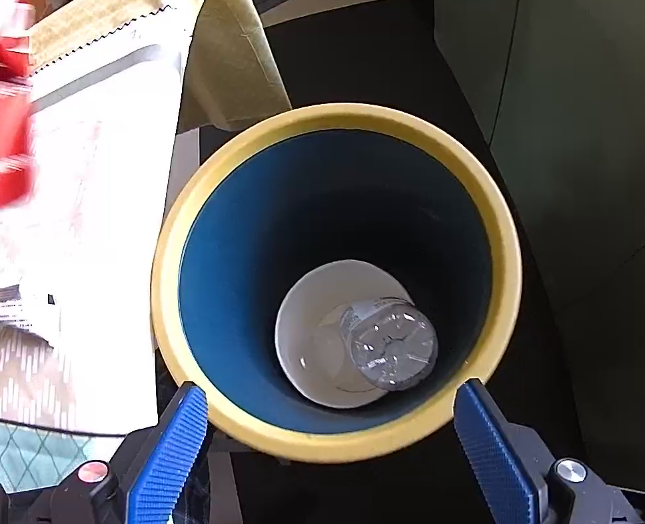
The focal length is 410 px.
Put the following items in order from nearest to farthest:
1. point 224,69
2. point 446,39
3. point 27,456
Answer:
point 27,456 → point 224,69 → point 446,39

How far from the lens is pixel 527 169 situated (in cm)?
69.8

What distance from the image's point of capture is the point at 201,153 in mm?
1142

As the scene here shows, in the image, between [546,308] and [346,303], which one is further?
[546,308]

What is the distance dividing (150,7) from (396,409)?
398 millimetres

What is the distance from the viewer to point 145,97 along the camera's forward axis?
0.888 ft

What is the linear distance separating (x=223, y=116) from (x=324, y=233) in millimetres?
335

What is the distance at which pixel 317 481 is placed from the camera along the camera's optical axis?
784 millimetres

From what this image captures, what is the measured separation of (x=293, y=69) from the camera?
1184mm

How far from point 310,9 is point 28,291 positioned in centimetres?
146.1

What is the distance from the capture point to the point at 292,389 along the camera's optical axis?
1.130ft

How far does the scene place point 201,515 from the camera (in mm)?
386

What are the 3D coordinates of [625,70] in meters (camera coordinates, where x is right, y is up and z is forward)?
(0.324, 0.214, 0.318)

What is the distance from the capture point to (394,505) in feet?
2.420

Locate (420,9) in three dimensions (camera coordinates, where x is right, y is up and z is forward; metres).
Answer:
(0.314, 0.824, 1.127)

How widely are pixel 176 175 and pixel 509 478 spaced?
1199 millimetres

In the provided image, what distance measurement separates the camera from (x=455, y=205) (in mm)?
267

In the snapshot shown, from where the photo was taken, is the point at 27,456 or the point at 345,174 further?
the point at 345,174

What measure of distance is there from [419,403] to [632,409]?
1.555 ft

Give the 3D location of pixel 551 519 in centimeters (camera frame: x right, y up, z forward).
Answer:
(4.4, -4.9, 5.8)

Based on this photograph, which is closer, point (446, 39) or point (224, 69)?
point (224, 69)

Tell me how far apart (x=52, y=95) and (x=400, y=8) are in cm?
123.4

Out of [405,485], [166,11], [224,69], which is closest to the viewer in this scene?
[166,11]
